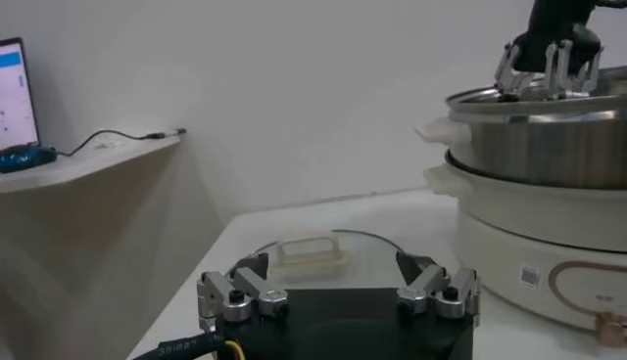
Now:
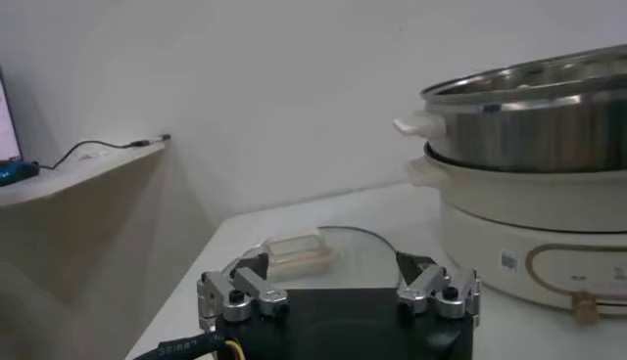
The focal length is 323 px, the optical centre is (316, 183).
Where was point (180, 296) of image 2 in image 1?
[186, 294]
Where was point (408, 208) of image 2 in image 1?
[420, 216]
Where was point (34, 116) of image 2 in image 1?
[54, 104]
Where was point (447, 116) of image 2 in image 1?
[472, 125]
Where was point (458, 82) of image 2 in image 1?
[484, 91]
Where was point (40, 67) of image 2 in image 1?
[63, 56]
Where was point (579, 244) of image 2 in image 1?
[606, 263]
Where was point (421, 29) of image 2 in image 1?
[444, 37]
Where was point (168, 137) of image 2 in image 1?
[184, 131]
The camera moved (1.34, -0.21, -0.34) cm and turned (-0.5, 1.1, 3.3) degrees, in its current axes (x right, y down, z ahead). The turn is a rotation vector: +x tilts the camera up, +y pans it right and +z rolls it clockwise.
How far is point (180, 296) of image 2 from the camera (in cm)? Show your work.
Same point in image 1: (186, 294)
Lens distortion: small
Without the rotation = (186, 294) rotated by (0.5, -1.1, -3.3) degrees = (186, 299)
Disparity in x = 186 - 180 = 6 px, too small to triangulate
Estimated depth: about 49.0 cm
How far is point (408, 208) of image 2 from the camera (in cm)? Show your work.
Same point in image 1: (420, 216)
Lens distortion: small
Without the rotation = (420, 216) rotated by (0.5, -1.1, -3.3) degrees = (415, 207)
Disparity in x = 415 - 408 = 7 px, too small to triangulate
Estimated depth: about 61.2 cm
